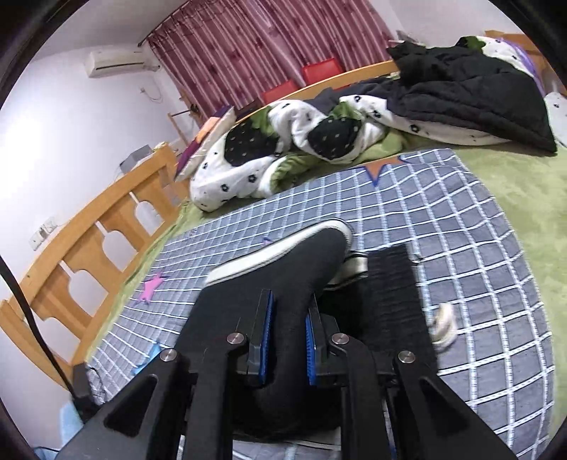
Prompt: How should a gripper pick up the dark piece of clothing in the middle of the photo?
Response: Pinch a fold of the fabric gently and lift it slowly so it doesn't drag the cloth beneath it.

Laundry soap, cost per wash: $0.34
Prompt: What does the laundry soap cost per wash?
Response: $0.34 per wash

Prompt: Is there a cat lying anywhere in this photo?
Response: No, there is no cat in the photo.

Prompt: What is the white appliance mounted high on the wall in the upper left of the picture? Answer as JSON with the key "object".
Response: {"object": "air conditioner"}

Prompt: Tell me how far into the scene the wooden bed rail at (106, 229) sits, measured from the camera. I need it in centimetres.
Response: 69.8 cm

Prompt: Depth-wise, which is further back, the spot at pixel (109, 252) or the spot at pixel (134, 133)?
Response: The spot at pixel (134, 133)

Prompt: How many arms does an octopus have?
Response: An octopus has eight arms.

